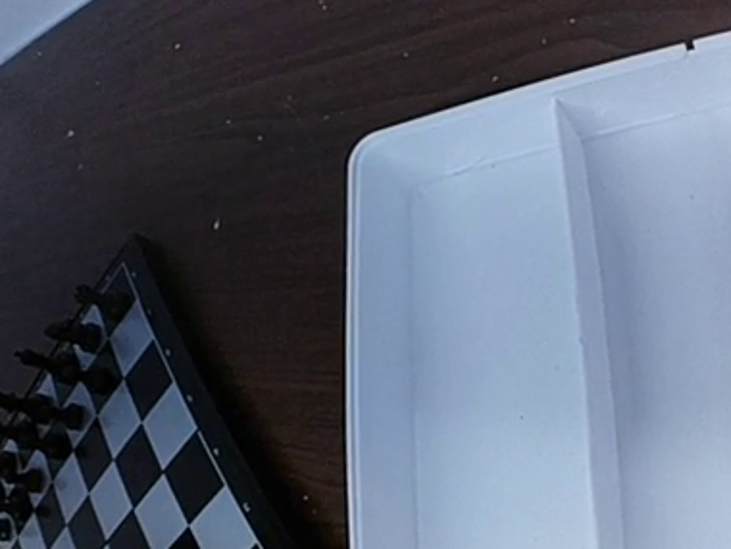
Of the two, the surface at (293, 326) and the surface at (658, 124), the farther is the surface at (293, 326).
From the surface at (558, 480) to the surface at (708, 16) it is 194 millimeters.
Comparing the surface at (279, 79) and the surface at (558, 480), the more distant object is the surface at (279, 79).
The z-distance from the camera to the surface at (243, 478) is 274 millimeters.
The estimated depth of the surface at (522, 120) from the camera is 233 millimeters.
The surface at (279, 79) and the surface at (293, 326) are 151 millimeters apart.
